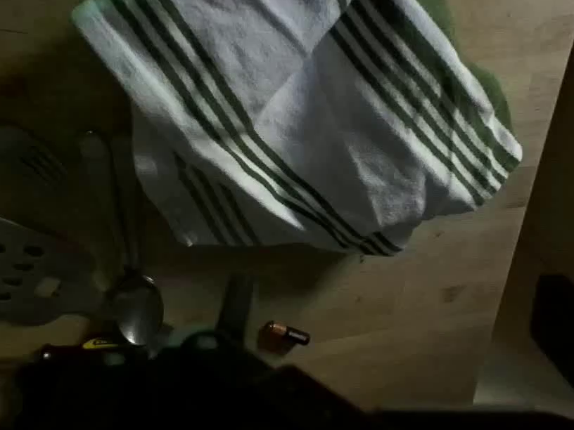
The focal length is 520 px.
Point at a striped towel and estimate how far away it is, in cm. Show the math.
Pixel: (322, 136)
Edges: (134, 119), (508, 119)
Apparent size = 508 - 134 = 374 px
True size ≈ 28.4 cm
Depth = focal length × true size / apparent size = 520 × 28.4 / 374 = 39.5 cm
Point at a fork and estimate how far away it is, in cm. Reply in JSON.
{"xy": [13, 145], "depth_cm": 37.1}
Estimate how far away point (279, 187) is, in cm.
40.8
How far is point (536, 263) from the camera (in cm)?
107.1
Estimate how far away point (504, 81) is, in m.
0.453
